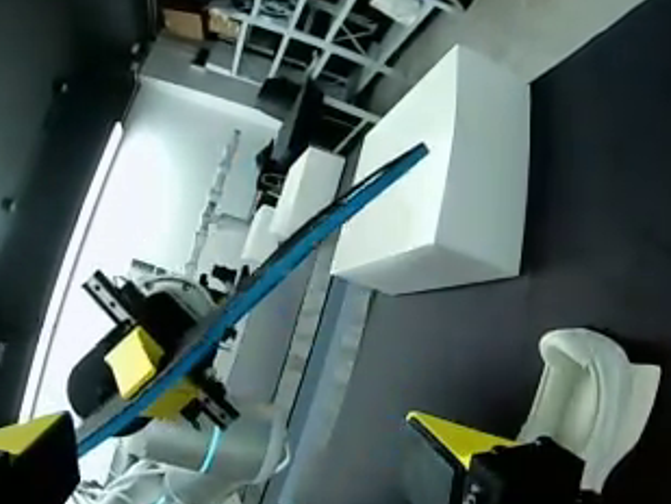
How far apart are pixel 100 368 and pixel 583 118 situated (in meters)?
0.595

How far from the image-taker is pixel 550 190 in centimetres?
55.1

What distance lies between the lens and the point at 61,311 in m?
4.155

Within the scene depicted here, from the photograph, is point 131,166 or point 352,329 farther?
point 131,166

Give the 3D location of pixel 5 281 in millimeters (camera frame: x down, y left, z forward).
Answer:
(323, 3523, 3983)

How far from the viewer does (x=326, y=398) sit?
41.55 inches

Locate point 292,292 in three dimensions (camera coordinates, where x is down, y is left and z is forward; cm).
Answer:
(15.7, 16.8, 177.9)

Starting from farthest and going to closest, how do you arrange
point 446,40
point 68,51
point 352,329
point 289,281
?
1. point 68,51
2. point 446,40
3. point 289,281
4. point 352,329

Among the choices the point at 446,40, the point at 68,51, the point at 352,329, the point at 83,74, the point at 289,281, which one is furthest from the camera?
the point at 83,74

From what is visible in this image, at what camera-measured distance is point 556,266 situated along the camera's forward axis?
50.4 cm

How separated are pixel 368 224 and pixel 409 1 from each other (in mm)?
3097

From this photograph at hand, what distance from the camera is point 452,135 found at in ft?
1.814

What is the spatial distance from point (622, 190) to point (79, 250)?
192.60 inches

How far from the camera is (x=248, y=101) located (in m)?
4.951

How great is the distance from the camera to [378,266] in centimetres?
70.7

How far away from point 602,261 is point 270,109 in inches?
178.25

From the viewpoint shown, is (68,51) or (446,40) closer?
(446,40)

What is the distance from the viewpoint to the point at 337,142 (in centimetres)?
452.3

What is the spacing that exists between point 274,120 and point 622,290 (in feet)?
16.266

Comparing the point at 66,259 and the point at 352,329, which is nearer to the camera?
the point at 352,329

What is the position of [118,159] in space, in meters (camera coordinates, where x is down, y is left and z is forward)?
(-1.040, 2.361, 4.554)

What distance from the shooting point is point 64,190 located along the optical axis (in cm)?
430.2

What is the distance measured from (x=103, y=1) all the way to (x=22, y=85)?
3.952 ft
